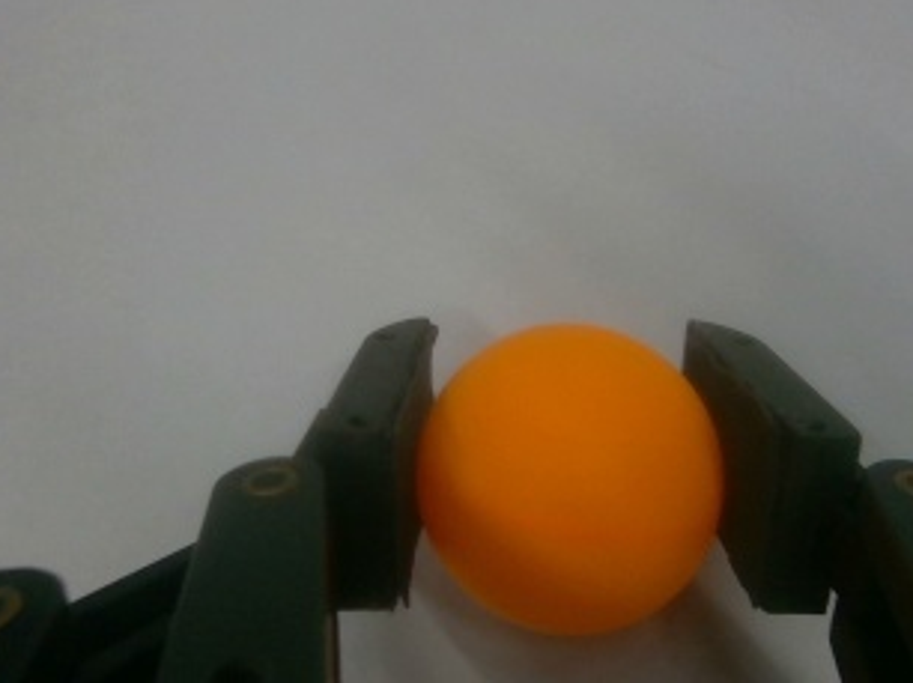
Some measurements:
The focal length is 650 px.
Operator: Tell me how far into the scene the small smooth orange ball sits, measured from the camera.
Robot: 7.0 centimetres
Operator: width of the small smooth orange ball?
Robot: 3.6 centimetres
